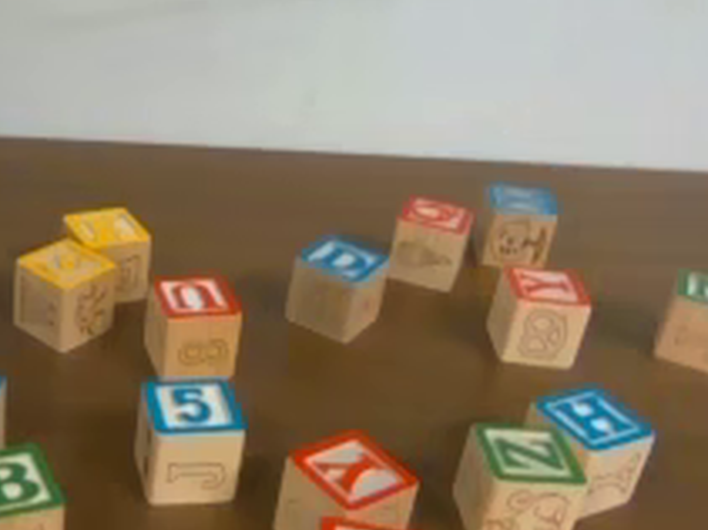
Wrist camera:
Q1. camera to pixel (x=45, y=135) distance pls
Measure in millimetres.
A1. 607mm

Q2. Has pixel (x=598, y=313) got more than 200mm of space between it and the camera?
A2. yep

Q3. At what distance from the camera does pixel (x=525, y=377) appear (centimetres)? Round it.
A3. 47cm

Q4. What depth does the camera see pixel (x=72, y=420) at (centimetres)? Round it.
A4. 39cm

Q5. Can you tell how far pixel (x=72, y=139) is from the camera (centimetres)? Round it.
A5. 61cm

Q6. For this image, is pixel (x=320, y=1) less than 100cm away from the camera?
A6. yep

